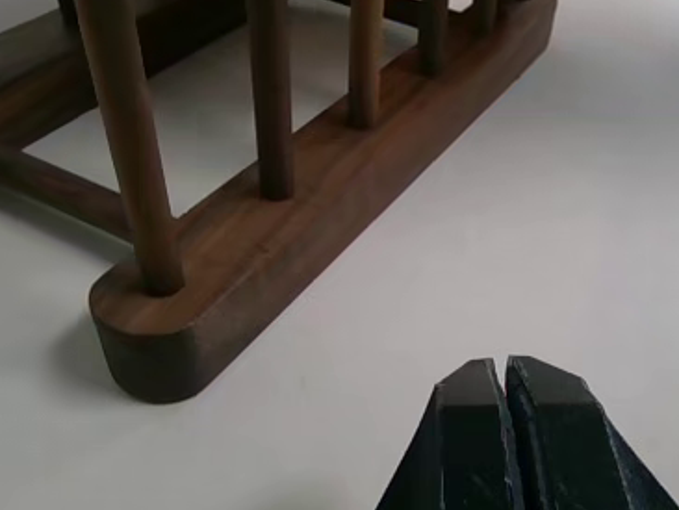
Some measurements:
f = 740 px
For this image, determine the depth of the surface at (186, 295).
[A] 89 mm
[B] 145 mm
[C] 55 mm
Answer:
B
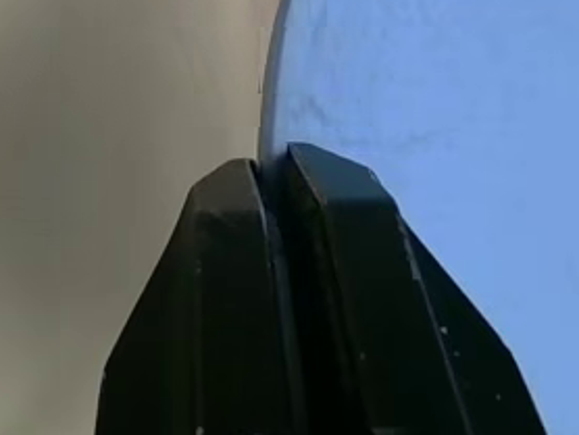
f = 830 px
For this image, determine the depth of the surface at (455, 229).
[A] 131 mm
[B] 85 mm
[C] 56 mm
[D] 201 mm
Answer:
A
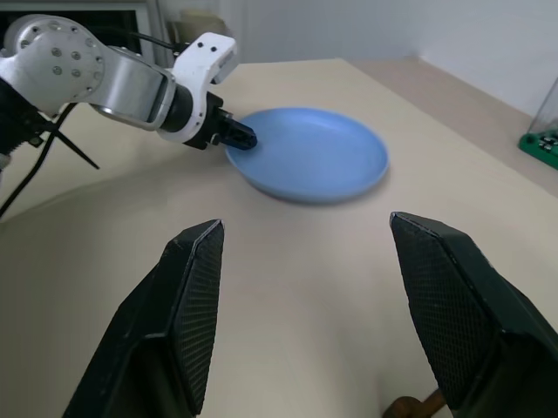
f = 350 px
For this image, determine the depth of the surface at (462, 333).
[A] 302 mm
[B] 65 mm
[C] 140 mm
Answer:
B
